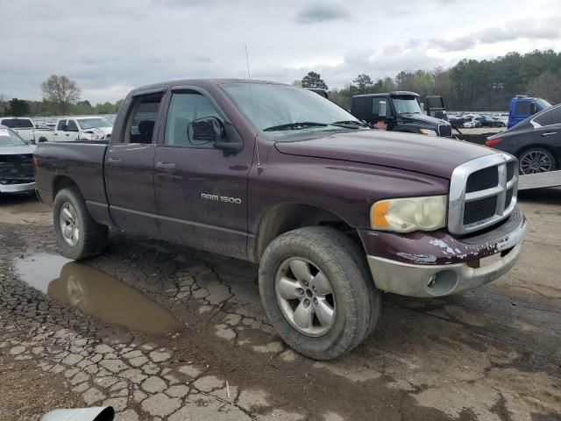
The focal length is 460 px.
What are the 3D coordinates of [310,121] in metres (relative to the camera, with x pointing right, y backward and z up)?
(0.26, -3.95, 0.77)

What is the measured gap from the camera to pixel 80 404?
8.72 ft

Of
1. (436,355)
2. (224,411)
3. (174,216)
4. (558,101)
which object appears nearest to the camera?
(224,411)

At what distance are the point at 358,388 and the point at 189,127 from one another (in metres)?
2.39

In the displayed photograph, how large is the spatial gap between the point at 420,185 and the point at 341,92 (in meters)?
53.0

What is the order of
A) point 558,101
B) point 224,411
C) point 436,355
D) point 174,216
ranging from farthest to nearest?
point 558,101, point 174,216, point 436,355, point 224,411

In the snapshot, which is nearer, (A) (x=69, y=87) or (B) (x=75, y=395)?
(B) (x=75, y=395)

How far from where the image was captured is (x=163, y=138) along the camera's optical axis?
4.13 m

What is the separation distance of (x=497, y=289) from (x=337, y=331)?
2.09m

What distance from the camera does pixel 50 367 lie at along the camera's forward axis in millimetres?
3070

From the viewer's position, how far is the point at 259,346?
3316 millimetres

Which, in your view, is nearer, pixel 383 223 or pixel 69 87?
pixel 383 223

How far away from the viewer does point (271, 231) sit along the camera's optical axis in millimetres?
3432

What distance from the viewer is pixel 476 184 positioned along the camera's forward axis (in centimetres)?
289

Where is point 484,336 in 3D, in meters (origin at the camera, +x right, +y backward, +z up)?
(1.50, -3.36, -0.92)

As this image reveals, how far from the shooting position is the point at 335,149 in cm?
306

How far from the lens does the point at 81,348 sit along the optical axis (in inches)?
131

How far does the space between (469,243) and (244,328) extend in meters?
1.80

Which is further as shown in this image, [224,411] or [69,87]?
[69,87]

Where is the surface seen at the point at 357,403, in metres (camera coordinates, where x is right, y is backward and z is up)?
(0.44, -2.63, -1.11)

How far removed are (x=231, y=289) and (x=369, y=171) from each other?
2103mm

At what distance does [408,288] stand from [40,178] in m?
4.94

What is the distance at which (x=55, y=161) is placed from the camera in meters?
5.38
